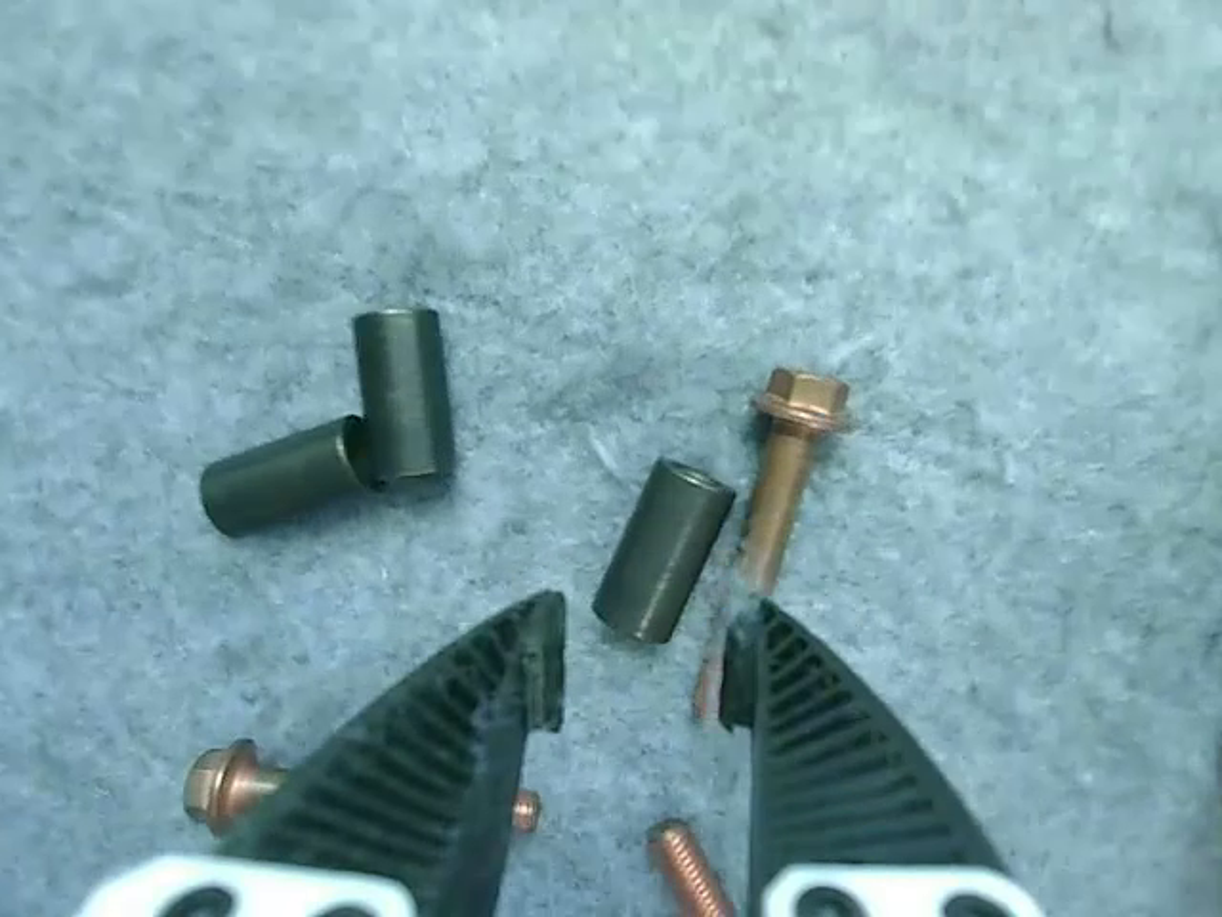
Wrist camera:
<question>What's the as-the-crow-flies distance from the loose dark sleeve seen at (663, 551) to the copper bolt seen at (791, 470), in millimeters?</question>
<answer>Around 29 millimeters, point to point.</answer>
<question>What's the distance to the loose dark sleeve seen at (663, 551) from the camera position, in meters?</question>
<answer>Estimated at 0.168 meters.</answer>
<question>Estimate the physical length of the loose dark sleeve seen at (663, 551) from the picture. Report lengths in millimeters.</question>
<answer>Somewhere around 36 millimeters.</answer>
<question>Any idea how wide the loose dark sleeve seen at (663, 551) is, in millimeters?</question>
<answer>Around 17 millimeters across.</answer>
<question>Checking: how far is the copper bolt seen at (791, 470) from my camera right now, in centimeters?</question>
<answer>The camera is 16.8 centimeters from the copper bolt seen at (791, 470).</answer>
